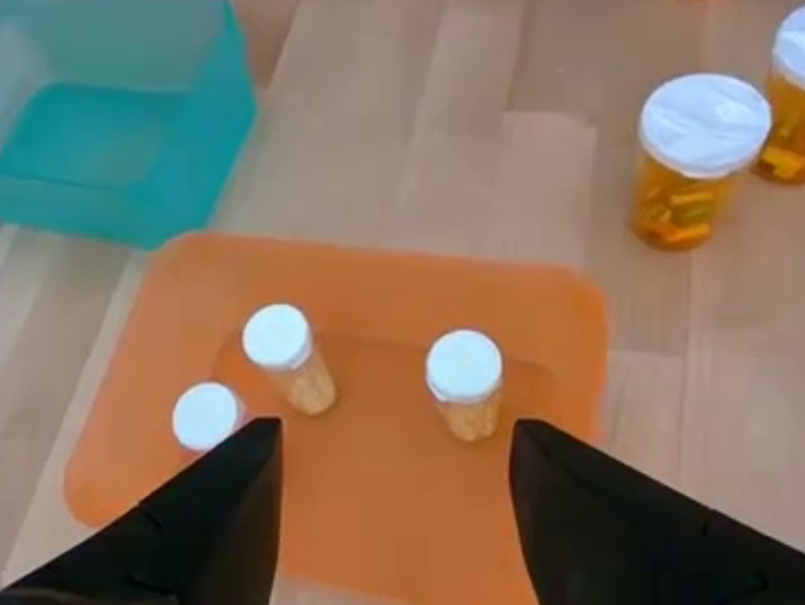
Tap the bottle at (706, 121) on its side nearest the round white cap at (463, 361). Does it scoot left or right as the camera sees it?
right
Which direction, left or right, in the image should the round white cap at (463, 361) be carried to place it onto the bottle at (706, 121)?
right
